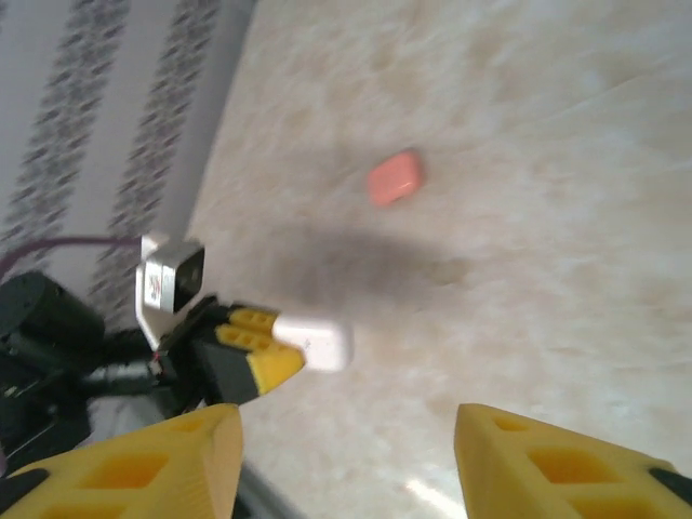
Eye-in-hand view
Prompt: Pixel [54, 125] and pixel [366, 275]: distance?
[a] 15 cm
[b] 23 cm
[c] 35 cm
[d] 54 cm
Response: d

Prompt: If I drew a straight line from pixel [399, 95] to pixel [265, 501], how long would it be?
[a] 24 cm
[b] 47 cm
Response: b

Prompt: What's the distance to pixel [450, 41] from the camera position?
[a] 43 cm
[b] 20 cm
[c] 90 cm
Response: a

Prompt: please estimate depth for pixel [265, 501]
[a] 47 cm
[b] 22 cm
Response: a

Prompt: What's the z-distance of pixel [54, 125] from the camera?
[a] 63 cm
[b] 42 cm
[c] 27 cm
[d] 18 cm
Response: a

